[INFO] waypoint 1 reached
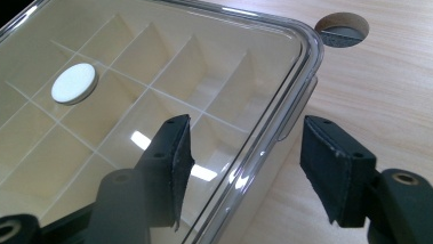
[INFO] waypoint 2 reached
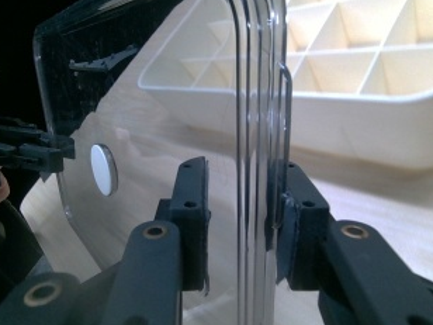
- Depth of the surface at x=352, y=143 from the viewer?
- 20.8 centimetres
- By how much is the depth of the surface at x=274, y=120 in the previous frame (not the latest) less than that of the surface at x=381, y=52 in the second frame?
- 7.8 centimetres
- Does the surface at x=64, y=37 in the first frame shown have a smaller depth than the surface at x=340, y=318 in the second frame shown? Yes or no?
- no
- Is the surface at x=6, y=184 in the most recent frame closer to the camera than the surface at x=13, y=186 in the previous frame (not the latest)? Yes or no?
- no
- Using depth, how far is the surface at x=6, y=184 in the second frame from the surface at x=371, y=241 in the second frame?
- 40.2 centimetres
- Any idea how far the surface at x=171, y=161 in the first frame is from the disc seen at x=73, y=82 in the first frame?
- 14.6 centimetres
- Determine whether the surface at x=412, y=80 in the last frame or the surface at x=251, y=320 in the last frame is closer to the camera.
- the surface at x=251, y=320 in the last frame
